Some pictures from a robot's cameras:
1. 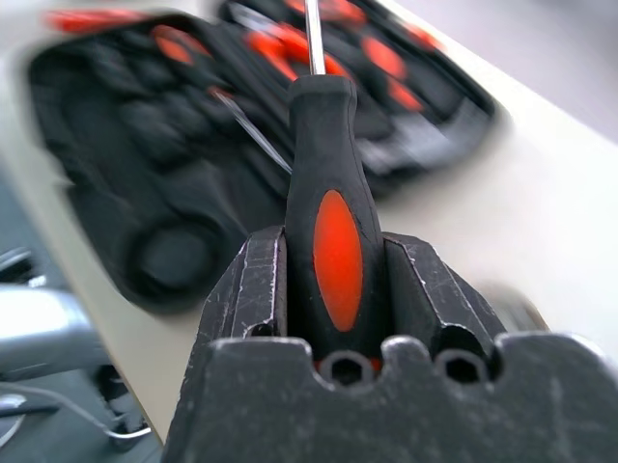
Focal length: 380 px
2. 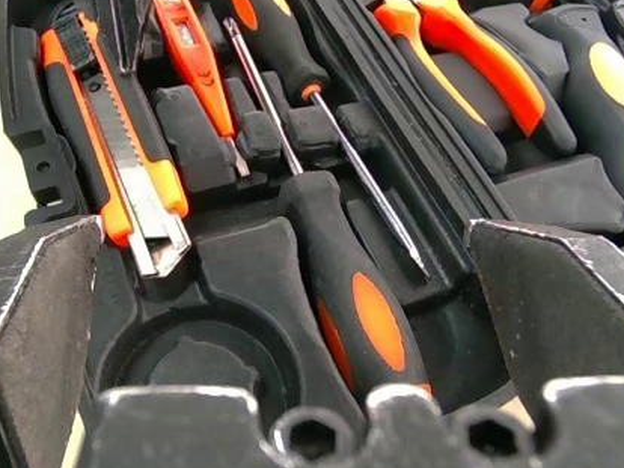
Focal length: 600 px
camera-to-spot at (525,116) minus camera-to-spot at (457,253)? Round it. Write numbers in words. four centimetres
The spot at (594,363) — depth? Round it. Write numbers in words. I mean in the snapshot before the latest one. five centimetres
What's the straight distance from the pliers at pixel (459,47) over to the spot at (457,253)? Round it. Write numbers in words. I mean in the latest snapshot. eleven centimetres
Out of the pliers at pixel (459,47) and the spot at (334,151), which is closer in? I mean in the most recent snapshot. the spot at (334,151)
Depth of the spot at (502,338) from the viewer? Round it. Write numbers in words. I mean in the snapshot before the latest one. five centimetres
